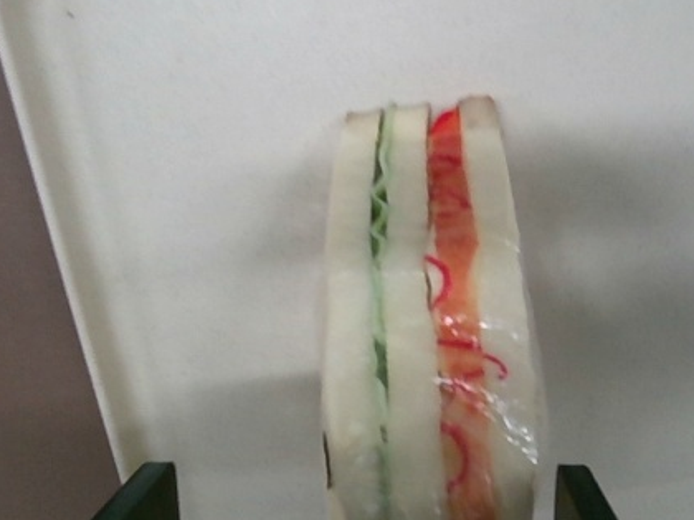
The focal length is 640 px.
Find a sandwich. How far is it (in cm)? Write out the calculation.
Position in the image: (423, 392)
Edge pixels: (323, 375), (537, 375)
Apparent span = 537 - 323 = 214 px
Physical span ≈ 4.7 cm
Distance from the camera = focal length * physical span / apparent span = 640 * 4.7 / 214 = 14.1 cm
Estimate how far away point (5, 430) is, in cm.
23.5
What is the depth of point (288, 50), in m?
0.194
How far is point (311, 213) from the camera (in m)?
0.209
